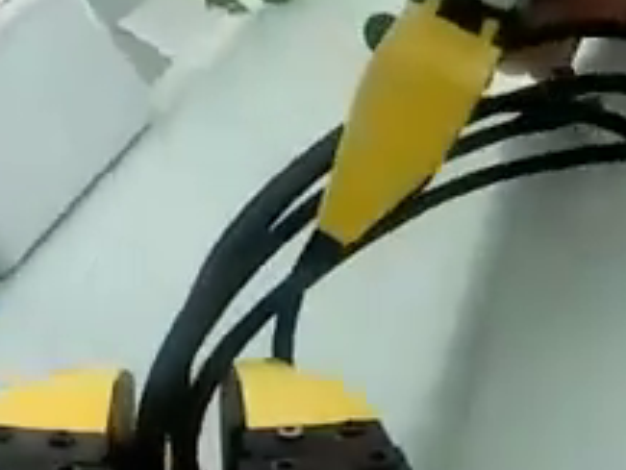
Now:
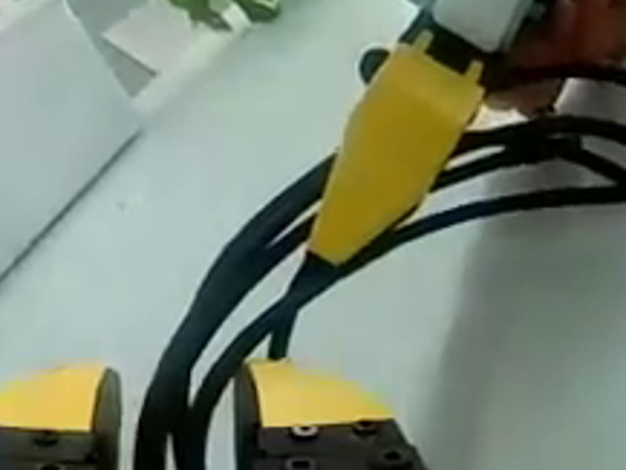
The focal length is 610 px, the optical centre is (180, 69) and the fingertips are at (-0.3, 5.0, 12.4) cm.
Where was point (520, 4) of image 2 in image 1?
out of view
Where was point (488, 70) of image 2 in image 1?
[504, 30]
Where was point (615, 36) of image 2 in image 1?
out of view
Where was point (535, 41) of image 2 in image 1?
out of view
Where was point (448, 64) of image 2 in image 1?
[460, 25]
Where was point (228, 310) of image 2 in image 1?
[230, 295]
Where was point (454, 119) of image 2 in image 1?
[468, 83]
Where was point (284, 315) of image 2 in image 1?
[288, 298]
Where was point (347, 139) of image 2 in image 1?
[355, 110]
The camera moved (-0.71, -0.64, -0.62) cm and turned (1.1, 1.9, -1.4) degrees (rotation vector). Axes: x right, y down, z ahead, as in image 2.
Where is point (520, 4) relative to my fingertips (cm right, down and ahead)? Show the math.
In image 1: out of view, so can't triangulate
Depth by eye ≈ 14.0 cm
Right of the camera ≈ 8.8 cm
Down from the camera ≈ -1.7 cm
Offset = (right, down, depth) - fingertips = (8.8, -1.7, 14.0) - (-0.3, 5.0, 12.4) = (9.1, -6.7, 1.6) cm
Between the fingers? no
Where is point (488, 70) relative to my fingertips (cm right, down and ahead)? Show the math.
In image 1: (504, 30)
Lens distortion: too large to triangulate
Depth by eye ≈ 14.3 cm
Right of the camera ≈ 7.9 cm
Down from the camera ≈ 0.0 cm
Offset = (right, down, depth) - fingertips = (7.9, 0.0, 14.3) - (-0.3, 5.0, 12.4) = (8.2, -5.0, 1.9) cm
Between the fingers? no
